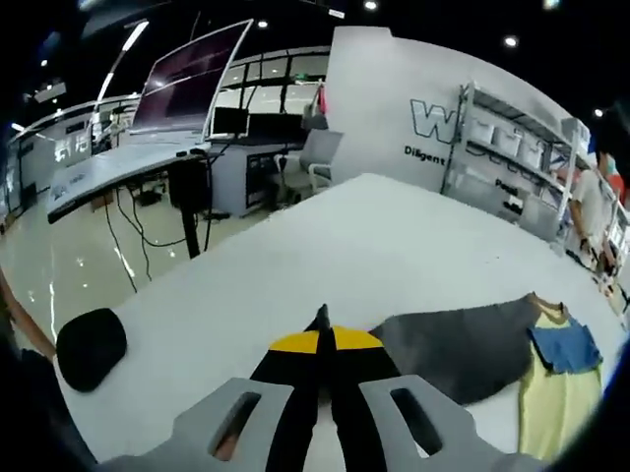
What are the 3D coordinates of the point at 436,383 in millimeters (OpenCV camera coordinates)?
(97, 124, 121)

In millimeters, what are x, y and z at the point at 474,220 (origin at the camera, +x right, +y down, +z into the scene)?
(556, -51, 600)

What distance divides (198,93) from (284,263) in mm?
295

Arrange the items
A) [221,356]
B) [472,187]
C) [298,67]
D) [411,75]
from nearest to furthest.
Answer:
[221,356] → [472,187] → [411,75] → [298,67]

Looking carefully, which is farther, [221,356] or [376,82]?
[376,82]

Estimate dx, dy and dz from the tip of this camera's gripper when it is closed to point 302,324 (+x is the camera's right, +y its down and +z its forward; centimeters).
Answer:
(-1.4, 3.2, 5.6)

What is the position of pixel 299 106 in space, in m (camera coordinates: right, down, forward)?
(-0.349, -2.167, 3.037)

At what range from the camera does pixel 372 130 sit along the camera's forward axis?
7.551 feet

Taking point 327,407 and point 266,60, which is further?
point 266,60

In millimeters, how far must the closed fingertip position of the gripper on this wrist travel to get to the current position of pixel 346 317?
81

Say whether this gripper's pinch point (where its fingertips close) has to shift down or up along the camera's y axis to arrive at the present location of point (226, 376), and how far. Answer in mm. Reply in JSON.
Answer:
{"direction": "down", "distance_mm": 56}

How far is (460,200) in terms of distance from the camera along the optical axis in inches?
63.17

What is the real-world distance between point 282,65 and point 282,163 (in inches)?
97.50

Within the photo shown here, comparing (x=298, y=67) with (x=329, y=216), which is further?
(x=298, y=67)

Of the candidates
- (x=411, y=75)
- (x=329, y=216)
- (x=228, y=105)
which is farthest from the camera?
(x=228, y=105)

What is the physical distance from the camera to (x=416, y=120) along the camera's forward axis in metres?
2.064

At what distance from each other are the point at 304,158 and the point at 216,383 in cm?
211.9

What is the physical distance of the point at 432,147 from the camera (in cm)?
212.2

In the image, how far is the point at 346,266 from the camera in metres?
0.271

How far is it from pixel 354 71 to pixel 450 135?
1.432 meters

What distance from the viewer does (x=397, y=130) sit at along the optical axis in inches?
86.74

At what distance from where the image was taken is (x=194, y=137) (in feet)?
0.790

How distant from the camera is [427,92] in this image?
72.99 inches

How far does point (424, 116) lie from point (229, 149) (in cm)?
223.7

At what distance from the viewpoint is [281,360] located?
0.072 meters

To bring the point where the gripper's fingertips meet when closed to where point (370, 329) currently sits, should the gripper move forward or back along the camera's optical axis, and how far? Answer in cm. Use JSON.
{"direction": "forward", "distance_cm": 5.7}

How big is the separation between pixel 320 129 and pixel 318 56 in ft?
6.015
